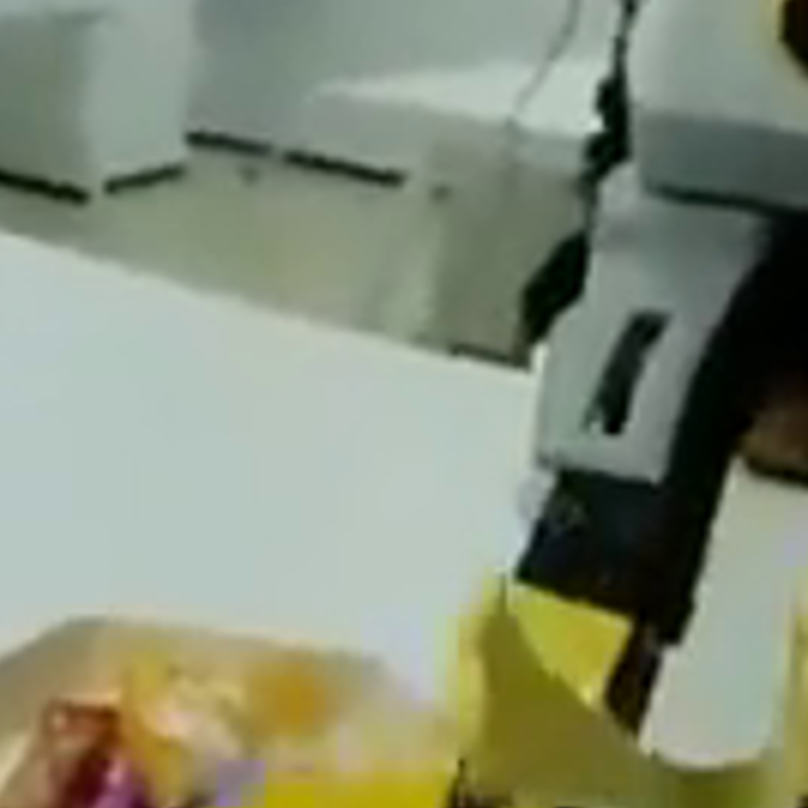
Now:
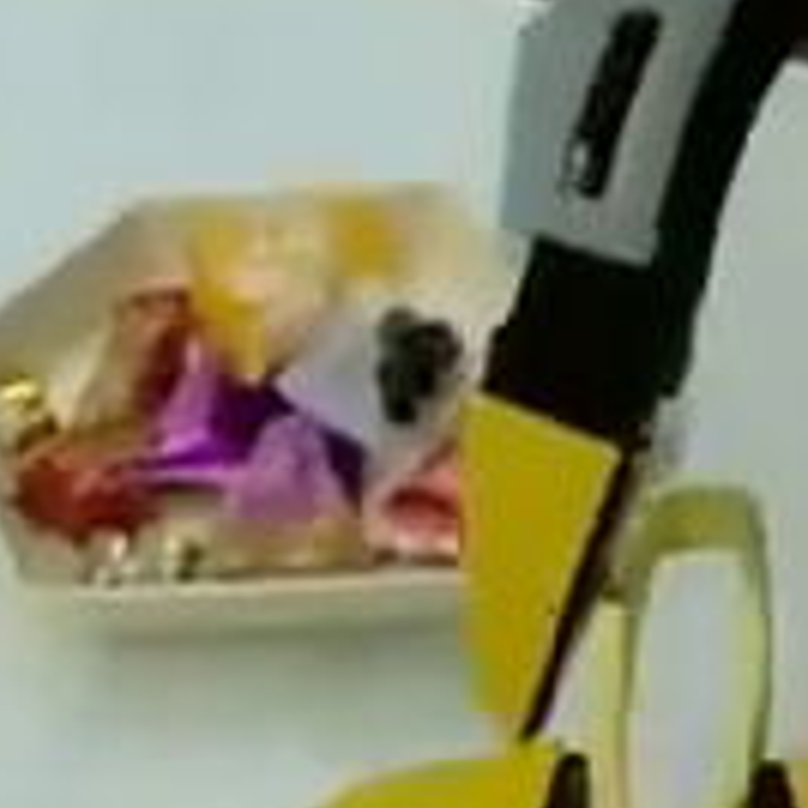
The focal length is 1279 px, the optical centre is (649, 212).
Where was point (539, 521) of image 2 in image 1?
moved
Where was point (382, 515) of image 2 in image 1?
out of view
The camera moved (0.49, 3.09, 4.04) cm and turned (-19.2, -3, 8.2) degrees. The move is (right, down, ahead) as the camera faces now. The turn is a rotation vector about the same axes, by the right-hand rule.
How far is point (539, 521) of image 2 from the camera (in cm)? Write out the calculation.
In image 1: it moved, so can't triangulate
Depth by eye ≈ 16.1 cm
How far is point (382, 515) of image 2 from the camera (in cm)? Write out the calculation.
In image 1: out of view, so can't triangulate
Depth by eye ≈ 33.3 cm
